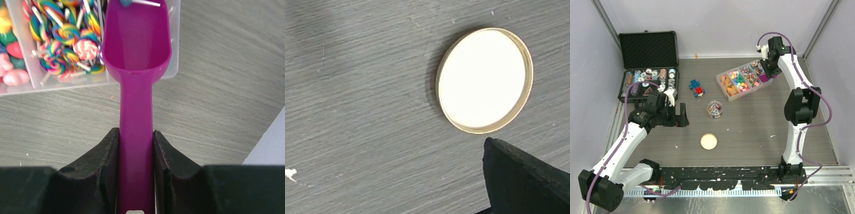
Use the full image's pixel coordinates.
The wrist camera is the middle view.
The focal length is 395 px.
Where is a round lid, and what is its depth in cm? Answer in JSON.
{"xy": [484, 80], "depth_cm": 31.7}
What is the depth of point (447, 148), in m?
0.327
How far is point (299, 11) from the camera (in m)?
0.262
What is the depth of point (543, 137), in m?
0.355
